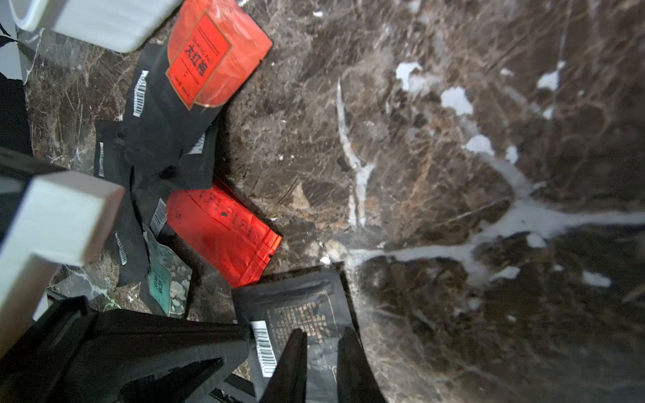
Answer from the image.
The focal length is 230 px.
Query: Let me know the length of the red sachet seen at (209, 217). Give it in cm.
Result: Around 8.4 cm, longest side.
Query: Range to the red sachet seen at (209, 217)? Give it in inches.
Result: Looks like 6.2 in.
